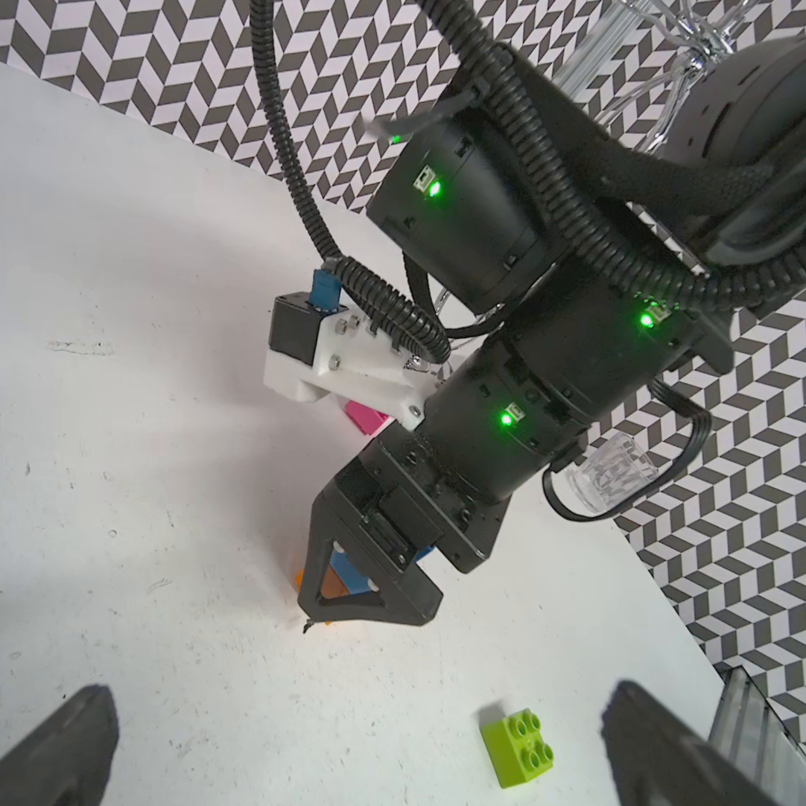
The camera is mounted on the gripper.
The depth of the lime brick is 11.7 inches.
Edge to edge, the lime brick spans 1.4 inches.
